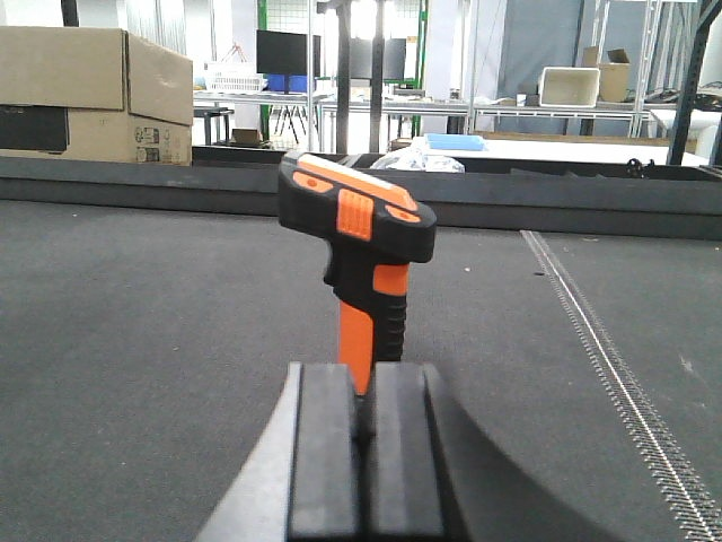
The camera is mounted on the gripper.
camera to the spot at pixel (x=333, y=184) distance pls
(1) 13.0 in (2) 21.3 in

1

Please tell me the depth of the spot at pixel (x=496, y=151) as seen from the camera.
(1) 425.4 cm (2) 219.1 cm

2

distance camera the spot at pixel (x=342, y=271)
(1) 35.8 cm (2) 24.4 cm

1

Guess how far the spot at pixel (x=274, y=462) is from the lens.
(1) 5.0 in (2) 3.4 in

2

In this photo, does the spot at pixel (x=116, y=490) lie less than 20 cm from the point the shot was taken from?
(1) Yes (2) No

2

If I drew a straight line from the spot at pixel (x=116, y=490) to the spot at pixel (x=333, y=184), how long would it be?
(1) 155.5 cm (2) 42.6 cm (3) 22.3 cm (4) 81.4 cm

3

